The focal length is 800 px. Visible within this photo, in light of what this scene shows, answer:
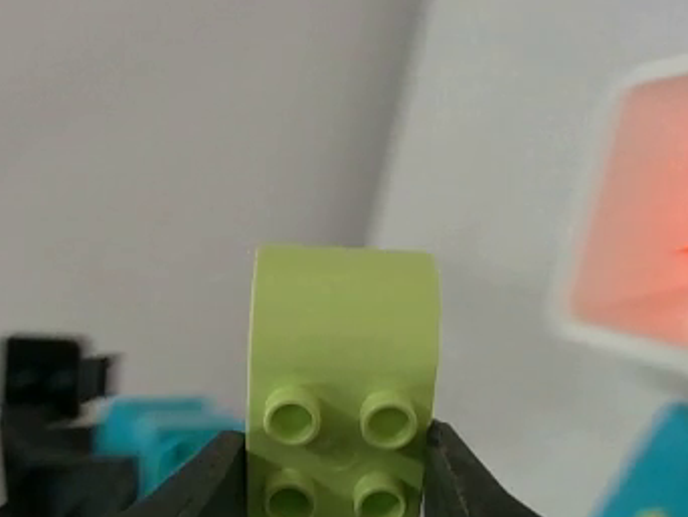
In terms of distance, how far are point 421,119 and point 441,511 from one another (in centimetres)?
59.0

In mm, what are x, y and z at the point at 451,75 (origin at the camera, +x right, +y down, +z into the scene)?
(84, -140, 630)

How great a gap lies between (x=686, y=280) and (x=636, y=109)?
0.07 metres

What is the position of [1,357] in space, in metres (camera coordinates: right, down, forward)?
(-0.159, 0.046, 0.369)

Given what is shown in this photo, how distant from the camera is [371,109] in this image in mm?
777

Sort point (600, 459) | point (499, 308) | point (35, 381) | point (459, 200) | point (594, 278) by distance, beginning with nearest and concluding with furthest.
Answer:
point (594, 278)
point (600, 459)
point (35, 381)
point (499, 308)
point (459, 200)

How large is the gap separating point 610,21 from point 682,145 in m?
0.15

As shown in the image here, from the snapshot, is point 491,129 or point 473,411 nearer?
point 473,411

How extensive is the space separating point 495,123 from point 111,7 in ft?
1.20

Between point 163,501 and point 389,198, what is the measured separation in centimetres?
61.1

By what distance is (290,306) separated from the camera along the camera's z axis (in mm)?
131

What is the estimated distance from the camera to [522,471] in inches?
15.72

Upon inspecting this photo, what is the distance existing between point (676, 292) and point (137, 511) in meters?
0.25

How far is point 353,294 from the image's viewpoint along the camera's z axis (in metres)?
0.13

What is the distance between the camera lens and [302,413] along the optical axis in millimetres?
130

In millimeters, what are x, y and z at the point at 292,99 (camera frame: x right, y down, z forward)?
(-47, -145, 755)

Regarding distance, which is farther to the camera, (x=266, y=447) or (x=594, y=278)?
(x=594, y=278)

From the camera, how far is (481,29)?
0.59 metres

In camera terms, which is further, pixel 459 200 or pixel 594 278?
pixel 459 200

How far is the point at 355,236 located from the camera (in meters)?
0.78

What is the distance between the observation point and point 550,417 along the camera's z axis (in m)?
0.39

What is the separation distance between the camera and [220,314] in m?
0.75

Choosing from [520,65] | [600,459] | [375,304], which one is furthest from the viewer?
[520,65]
